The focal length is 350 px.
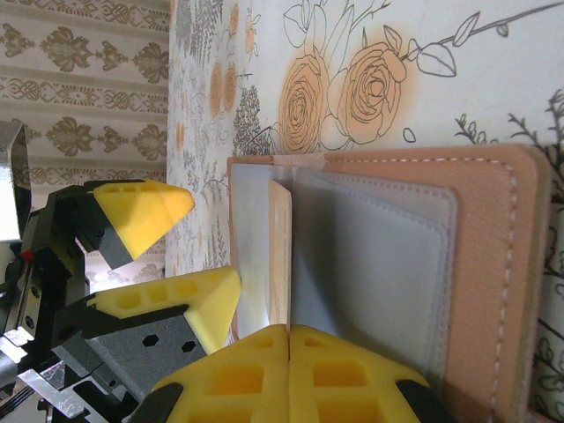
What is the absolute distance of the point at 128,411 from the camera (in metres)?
0.155

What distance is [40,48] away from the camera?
0.550 meters

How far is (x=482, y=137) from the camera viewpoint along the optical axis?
2.44 inches

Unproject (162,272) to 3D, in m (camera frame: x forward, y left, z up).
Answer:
(0.720, 0.256, -0.129)

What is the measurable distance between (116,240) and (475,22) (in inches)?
9.28

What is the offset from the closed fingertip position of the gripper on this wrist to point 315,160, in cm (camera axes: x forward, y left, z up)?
(1.8, -0.9, 5.2)

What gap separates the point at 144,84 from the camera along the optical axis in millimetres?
622

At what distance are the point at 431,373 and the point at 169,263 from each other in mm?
558

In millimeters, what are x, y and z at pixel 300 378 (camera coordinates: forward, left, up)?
(65, -3, -32)

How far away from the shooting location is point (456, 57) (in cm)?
6.7

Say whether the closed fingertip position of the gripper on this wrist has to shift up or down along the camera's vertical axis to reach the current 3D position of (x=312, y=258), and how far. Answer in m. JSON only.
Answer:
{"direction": "up", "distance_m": 0.020}

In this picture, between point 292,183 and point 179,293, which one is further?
point 179,293

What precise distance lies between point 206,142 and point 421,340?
0.247 metres

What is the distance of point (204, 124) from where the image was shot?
0.954 ft

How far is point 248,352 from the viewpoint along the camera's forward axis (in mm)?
75

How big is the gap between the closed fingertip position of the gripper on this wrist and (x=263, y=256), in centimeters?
6.0

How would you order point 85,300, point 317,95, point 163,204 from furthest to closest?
1. point 163,204
2. point 85,300
3. point 317,95

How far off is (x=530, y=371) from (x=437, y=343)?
1.6 centimetres

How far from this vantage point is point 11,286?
152 mm

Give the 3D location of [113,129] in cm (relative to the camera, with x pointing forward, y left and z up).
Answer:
(62.2, 31.2, 14.9)

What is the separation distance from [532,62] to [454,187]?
0.075 ft

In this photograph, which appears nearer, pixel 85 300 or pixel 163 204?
pixel 85 300

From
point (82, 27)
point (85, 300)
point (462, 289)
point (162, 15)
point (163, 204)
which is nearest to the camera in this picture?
point (462, 289)

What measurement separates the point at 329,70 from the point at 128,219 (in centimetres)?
18.0

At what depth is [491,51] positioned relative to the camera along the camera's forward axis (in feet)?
0.197

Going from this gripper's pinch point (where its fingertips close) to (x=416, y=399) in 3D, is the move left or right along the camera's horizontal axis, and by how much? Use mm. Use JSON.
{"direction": "right", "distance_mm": 21}

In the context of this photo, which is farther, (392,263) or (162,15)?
(162,15)
